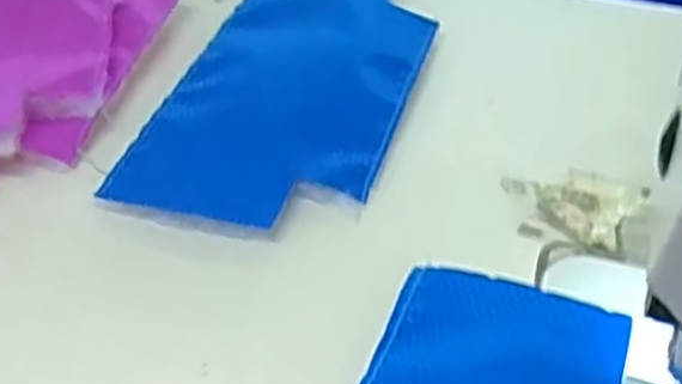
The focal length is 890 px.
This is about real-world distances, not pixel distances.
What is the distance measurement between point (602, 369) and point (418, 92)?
0.193m

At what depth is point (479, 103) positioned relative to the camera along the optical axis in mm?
476

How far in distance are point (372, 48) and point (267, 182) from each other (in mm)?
111

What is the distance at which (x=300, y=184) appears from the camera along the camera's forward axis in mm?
419

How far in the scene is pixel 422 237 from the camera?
0.403 m

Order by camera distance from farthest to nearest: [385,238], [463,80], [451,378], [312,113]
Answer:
[463,80]
[312,113]
[385,238]
[451,378]

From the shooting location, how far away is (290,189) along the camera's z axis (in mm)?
417

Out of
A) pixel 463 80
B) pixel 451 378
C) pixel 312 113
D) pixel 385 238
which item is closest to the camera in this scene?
pixel 451 378

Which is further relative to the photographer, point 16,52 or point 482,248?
point 16,52

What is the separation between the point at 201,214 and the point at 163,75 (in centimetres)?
12.5

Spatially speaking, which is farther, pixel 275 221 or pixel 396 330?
pixel 275 221

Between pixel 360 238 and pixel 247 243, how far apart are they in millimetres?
51

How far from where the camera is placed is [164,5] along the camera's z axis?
519 millimetres

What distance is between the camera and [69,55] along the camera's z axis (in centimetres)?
46.7

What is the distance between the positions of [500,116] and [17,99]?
0.249 m

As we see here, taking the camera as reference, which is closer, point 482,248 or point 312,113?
point 482,248

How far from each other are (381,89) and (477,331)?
0.518ft

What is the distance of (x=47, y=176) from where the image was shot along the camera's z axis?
1.393 feet

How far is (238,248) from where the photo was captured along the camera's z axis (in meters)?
0.393

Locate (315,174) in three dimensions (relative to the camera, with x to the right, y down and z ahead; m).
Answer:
(-0.012, -0.009, 0.424)

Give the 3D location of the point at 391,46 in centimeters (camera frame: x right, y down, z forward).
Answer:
(2.8, -8.0, 48.9)

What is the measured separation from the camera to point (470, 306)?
0.361 m

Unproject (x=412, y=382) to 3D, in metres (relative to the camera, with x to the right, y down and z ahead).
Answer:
(0.027, 0.072, 0.336)
